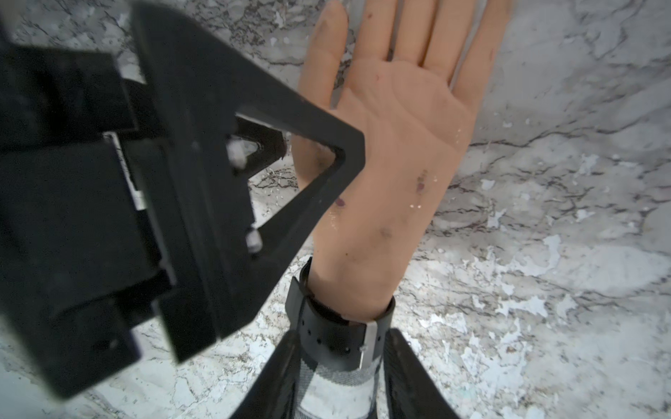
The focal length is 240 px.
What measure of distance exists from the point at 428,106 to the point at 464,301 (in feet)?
0.36

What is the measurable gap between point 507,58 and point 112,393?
40.0 cm

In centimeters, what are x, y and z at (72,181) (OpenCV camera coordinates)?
(-4.7, -0.5, 4.3)

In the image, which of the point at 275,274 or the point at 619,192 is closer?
the point at 275,274

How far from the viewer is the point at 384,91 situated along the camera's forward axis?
12.0 centimetres

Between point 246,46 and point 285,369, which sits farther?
point 246,46

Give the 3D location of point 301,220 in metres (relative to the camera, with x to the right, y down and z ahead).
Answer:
(-0.012, 0.003, 0.083)

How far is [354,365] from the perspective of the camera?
12.0 centimetres

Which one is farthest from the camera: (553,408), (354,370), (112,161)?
(553,408)

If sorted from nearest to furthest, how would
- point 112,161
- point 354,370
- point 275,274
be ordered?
1. point 112,161
2. point 275,274
3. point 354,370

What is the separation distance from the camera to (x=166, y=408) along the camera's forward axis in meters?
0.22

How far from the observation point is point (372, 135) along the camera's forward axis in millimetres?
119

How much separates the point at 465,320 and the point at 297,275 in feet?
0.37

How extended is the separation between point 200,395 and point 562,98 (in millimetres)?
320

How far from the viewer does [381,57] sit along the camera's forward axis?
12.8cm

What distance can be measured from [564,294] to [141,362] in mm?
326

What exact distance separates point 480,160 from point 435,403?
11.9 centimetres

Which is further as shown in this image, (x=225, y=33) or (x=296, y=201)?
(x=225, y=33)

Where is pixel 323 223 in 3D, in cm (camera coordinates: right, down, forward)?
(-0.6, 0.7, 12.2)

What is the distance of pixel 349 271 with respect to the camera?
122 mm

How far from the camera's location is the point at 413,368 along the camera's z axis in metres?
0.07

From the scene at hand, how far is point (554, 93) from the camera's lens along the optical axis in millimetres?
126

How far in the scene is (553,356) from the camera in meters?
0.14
